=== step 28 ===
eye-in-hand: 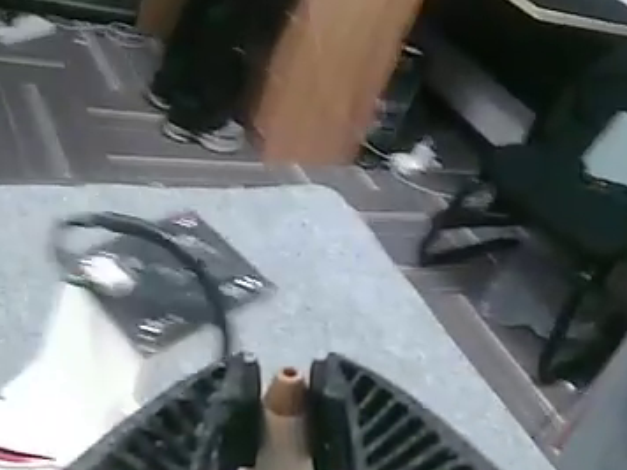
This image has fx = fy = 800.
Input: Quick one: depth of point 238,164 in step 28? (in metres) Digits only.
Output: 1.91
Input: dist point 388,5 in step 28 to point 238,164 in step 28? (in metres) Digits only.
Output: 0.51
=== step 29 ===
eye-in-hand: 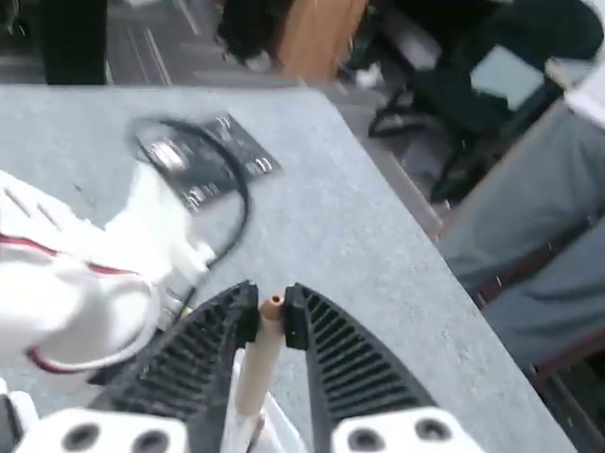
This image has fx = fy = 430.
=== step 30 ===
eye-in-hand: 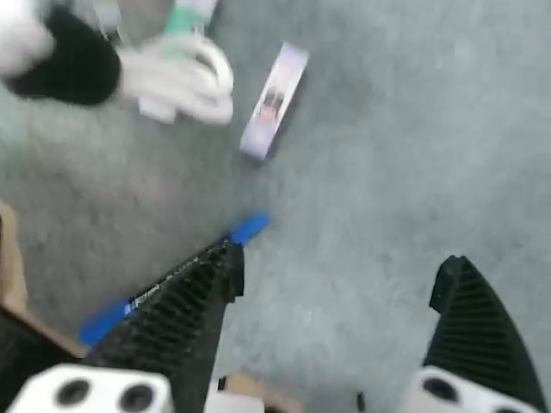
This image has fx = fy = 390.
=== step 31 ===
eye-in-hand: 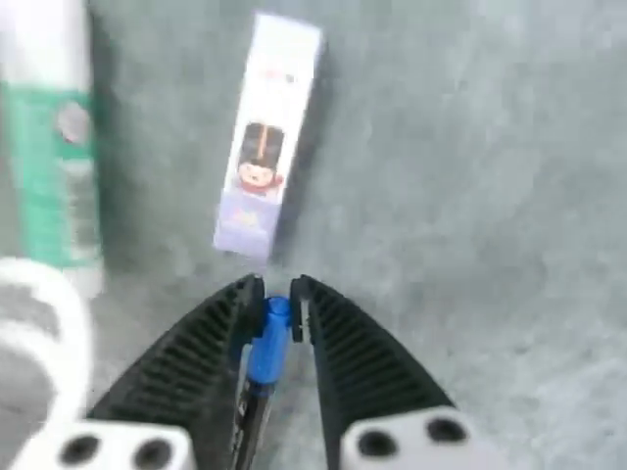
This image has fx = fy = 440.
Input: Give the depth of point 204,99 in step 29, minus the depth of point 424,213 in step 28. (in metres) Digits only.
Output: -1.38
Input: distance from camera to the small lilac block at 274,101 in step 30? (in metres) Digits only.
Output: 0.21
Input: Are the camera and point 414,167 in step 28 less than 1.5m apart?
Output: nope
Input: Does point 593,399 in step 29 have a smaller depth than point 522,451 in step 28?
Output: nope
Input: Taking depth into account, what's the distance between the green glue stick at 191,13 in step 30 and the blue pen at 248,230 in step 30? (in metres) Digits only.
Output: 0.12
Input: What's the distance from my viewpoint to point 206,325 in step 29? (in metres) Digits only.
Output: 0.11
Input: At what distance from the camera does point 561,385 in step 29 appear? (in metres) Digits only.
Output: 1.39
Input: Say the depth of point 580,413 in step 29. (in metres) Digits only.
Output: 1.35
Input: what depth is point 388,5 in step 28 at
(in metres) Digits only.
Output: 1.78
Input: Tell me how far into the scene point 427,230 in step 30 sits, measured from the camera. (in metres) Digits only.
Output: 0.24
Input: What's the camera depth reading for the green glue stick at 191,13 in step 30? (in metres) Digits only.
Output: 0.20
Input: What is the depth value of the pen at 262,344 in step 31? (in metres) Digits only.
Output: 0.13
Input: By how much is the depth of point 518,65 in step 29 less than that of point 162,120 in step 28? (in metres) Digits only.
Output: 0.50
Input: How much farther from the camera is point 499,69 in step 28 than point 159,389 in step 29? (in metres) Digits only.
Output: 2.07
